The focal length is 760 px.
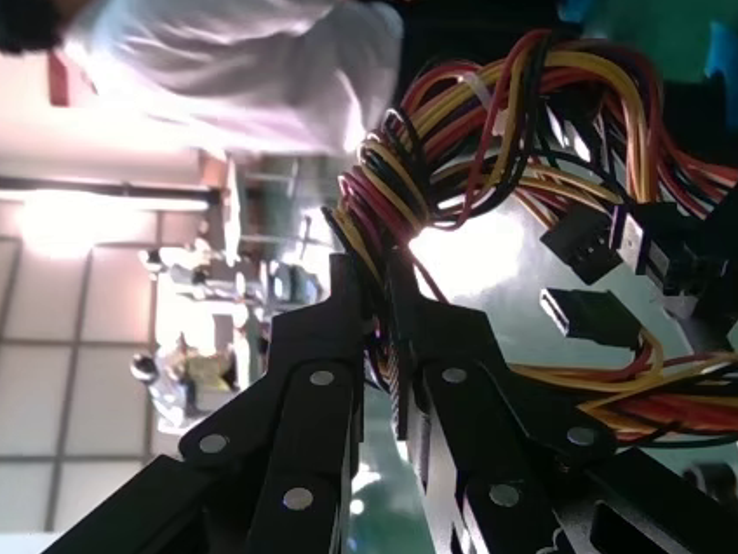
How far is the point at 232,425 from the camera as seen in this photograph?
0.360ft

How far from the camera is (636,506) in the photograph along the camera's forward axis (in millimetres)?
97

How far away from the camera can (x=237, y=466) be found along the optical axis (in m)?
0.103

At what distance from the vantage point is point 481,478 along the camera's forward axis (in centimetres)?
9.9

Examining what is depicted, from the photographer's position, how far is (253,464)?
0.347 feet

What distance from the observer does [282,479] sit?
97 millimetres

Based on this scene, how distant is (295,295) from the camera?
4.801 metres

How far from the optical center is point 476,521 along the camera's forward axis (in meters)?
0.092

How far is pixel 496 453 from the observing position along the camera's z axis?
0.103 metres
